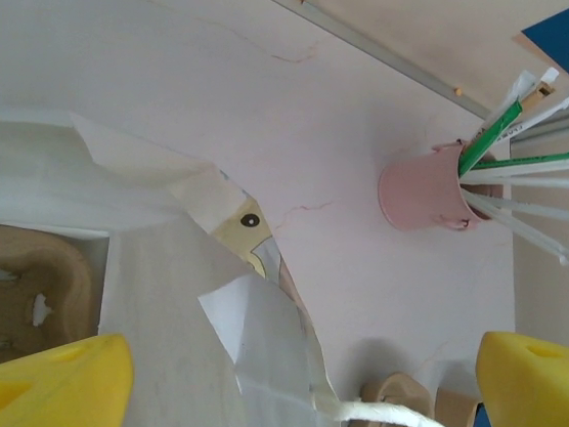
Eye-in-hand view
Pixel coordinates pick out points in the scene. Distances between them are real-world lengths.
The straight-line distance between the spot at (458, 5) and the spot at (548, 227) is 0.448 meters.
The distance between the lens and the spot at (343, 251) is 0.467 meters.
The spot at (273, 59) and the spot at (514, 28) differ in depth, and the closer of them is the spot at (273, 59).
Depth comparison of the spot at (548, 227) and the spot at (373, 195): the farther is the spot at (548, 227).
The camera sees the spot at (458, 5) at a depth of 0.485 meters.
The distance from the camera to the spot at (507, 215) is 0.435 meters.
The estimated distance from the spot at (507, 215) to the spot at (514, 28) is 0.266 meters.
